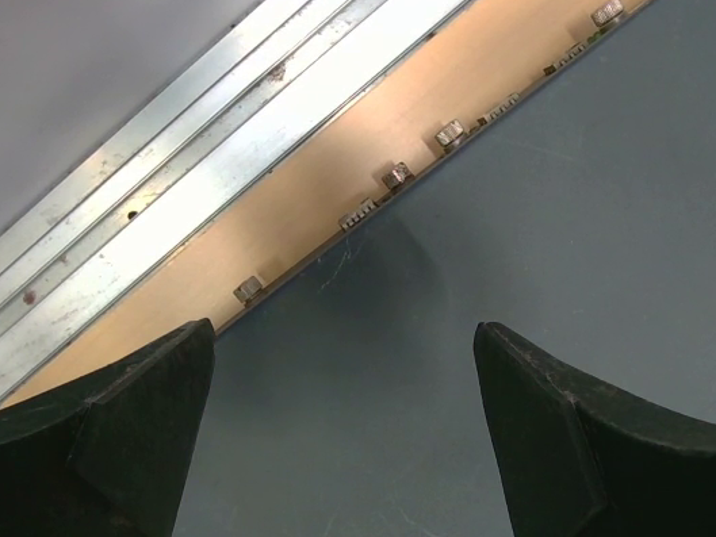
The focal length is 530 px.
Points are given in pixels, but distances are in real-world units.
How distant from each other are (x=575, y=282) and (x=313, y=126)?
4.76 inches

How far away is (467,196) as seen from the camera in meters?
0.17

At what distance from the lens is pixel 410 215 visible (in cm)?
17.0

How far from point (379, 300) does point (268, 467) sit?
2.77 inches

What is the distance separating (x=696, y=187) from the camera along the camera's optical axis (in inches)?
6.65

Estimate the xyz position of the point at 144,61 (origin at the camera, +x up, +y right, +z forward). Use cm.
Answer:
(8.5, -8.8, 21.8)

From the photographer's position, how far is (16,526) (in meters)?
0.07

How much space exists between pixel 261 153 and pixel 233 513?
140 millimetres

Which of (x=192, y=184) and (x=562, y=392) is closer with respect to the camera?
(x=562, y=392)

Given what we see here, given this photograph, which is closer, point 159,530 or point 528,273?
point 159,530

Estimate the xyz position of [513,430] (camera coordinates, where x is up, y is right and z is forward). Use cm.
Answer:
(-3.6, 3.5, 11.7)

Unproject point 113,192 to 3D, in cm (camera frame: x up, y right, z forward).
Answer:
(3.3, -10.6, 23.0)

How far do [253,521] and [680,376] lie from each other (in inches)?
6.22

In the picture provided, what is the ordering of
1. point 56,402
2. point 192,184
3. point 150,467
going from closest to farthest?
point 56,402
point 150,467
point 192,184

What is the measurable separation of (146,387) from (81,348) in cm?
13.1

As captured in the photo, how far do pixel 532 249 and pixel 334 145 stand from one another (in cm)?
8.6

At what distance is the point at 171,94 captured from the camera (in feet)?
0.75

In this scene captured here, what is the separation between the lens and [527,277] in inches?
6.83

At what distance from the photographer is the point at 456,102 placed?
0.21m

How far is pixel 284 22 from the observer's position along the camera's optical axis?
224 mm

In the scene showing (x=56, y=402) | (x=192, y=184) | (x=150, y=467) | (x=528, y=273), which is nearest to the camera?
(x=56, y=402)

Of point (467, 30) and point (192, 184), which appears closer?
point (467, 30)

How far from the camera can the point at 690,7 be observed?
160mm
